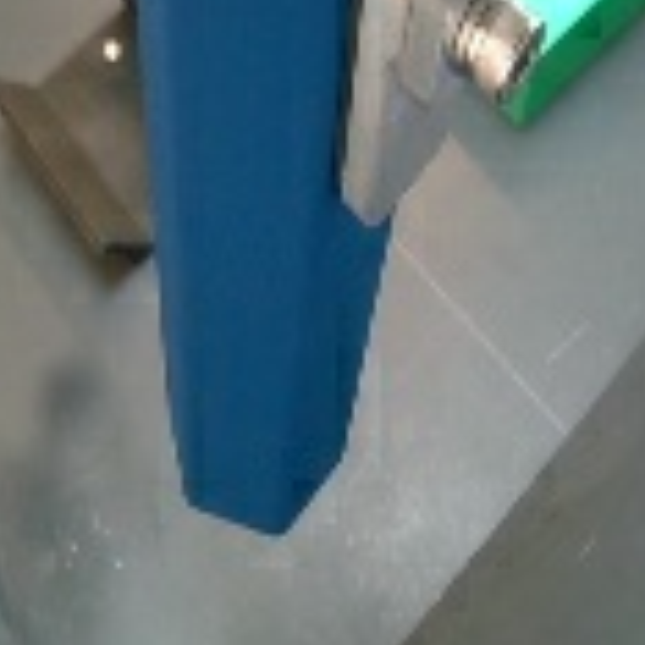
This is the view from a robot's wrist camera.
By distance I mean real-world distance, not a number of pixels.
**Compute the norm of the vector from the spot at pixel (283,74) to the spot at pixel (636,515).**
The real-world distance between the spot at pixel (283,74) and the spot at pixel (636,515) is approximately 0.300 m.

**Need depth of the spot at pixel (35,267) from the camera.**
The spot at pixel (35,267) has a depth from the camera of 0.476 m.

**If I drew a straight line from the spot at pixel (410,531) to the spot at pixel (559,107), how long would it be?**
A string stretched from the spot at pixel (410,531) to the spot at pixel (559,107) would measure 0.212 m.

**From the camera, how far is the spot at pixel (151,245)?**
The spot at pixel (151,245) lies at roughly 0.472 m from the camera.

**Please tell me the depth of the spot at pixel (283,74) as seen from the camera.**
From where the picture was taken, the spot at pixel (283,74) is about 0.117 m away.

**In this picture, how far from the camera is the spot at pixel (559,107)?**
The distance between the lens and the spot at pixel (559,107) is 0.510 m.

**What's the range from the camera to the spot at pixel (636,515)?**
The depth at the spot at pixel (636,515) is 0.373 m.

